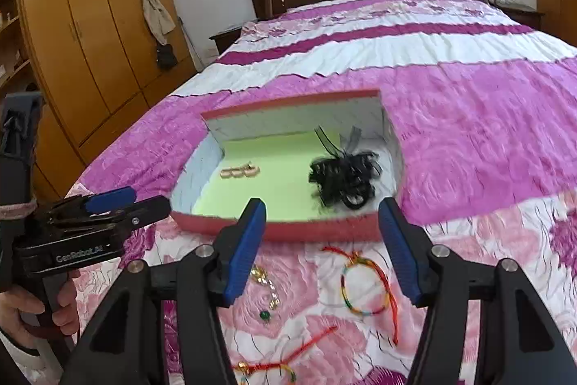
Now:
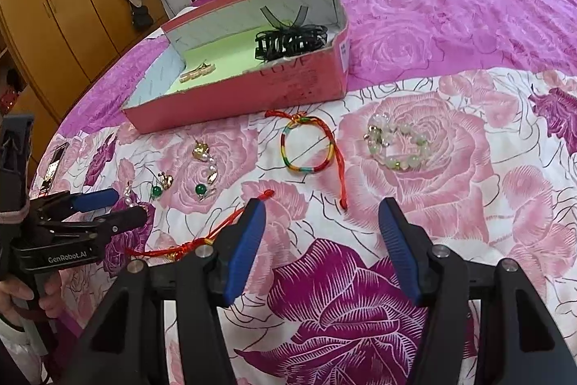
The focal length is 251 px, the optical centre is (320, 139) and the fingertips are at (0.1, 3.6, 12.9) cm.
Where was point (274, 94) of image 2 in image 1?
[330, 230]
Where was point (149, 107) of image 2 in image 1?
[199, 220]
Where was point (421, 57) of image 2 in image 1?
[463, 193]
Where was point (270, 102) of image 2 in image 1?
[326, 235]
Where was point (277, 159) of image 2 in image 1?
[338, 298]
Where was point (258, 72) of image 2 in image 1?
[323, 222]
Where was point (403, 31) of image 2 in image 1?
[448, 159]
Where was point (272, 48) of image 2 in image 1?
[331, 184]
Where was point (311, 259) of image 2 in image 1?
[370, 380]
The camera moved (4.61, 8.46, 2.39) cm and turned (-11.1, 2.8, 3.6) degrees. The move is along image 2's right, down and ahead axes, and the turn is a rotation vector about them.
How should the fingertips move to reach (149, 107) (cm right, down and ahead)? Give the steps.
Match in image 1: (199, 220)
Lens distortion: too large to triangulate
Depth ≈ 22.5 cm
Right of the camera ≈ -18.7 cm
Down from the camera ≈ -3.5 cm
Offset = (right, down, depth) − fingertips = (-18.7, -3.5, 22.5) − (0.1, 3.6, 12.9) = (-18.8, -7.1, 9.6) cm
Is that point where the fingertips would close? no
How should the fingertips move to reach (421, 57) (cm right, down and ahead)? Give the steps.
Match in image 1: (463, 193)
Lens distortion: too large to triangulate
Depth ≈ 22.8 cm
Right of the camera ≈ 10.1 cm
Down from the camera ≈ -8.3 cm
Offset = (right, down, depth) − fingertips = (10.1, -8.3, 22.8) − (0.1, 3.6, 12.9) = (10.0, -11.9, 9.9) cm
Is that point where the fingertips would close? no
